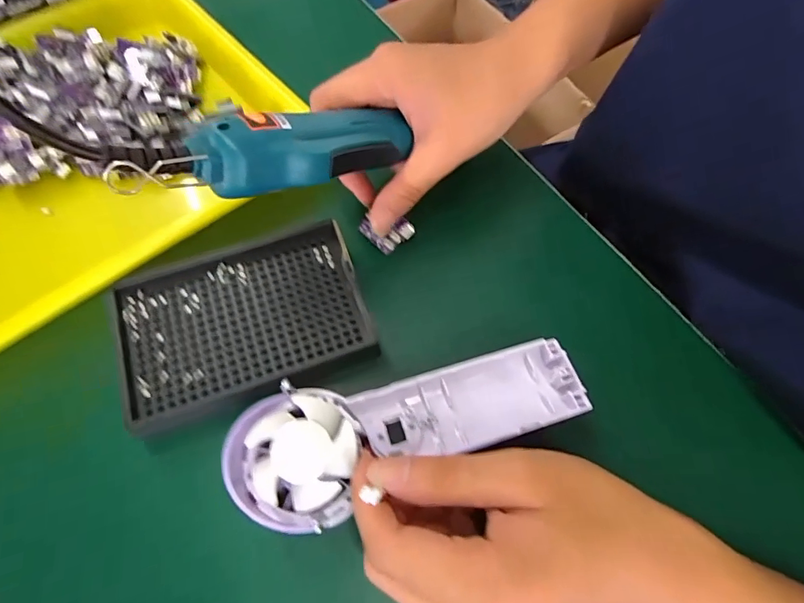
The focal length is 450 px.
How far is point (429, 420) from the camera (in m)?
0.21
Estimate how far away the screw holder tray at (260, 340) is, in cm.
25.9
